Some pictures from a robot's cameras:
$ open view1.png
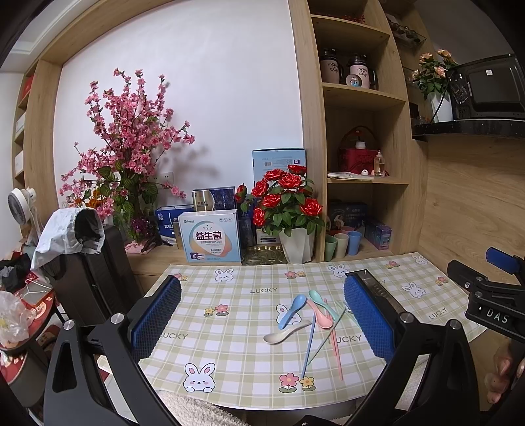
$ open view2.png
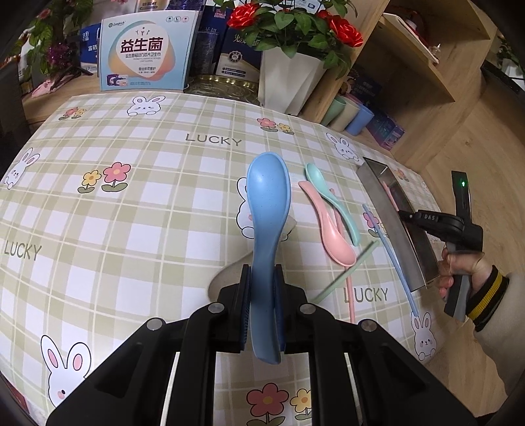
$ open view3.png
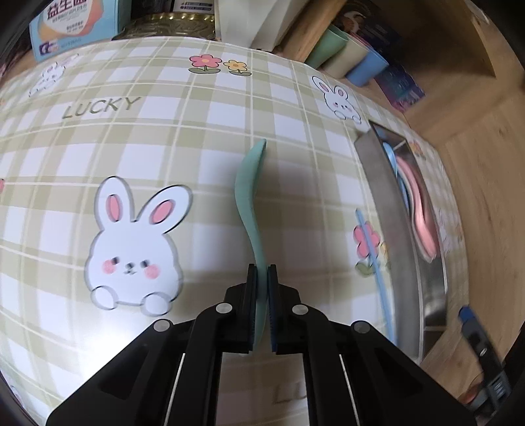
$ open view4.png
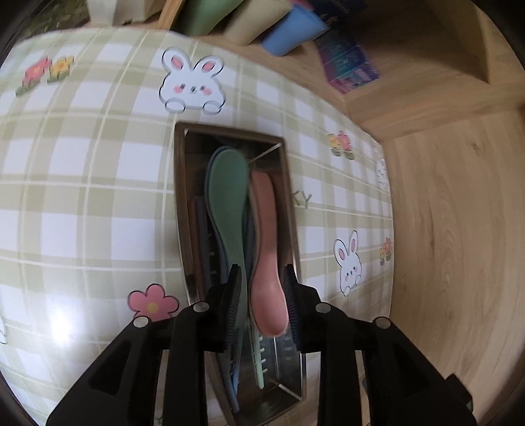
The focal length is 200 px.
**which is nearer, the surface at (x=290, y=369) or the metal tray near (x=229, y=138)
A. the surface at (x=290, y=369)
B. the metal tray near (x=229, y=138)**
B.

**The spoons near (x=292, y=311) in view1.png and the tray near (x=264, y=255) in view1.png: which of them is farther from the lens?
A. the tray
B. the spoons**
A.

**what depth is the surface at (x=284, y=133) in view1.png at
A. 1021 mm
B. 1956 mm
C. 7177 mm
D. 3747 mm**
A.

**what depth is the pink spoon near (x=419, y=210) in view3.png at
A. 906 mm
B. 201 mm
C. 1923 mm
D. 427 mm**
B.

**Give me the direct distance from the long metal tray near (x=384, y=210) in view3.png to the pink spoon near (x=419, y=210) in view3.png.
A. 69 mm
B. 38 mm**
A.

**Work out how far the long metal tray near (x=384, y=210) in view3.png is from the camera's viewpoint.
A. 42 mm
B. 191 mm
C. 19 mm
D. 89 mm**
B.

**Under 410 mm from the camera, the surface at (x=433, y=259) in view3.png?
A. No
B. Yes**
B.

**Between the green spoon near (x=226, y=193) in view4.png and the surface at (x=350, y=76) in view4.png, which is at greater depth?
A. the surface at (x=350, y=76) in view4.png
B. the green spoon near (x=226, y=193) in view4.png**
A.

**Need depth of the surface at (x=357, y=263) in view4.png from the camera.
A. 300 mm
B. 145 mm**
A.

